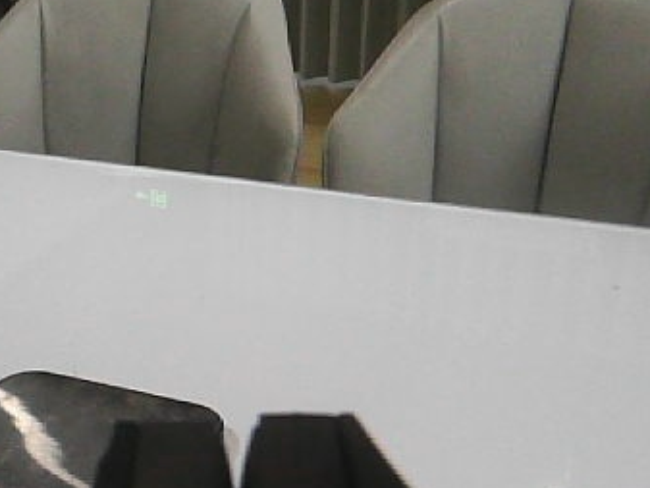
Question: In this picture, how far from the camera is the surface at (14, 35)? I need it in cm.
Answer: 121.2 centimeters

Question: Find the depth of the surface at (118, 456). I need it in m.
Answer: 0.104 meters

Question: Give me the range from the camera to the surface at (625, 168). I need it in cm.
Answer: 110.6 centimeters

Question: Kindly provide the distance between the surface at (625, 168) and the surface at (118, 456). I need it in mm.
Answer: 1068 millimeters

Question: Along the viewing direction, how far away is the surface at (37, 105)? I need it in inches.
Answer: 48.7 inches

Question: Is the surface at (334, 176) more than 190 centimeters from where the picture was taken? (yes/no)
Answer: no

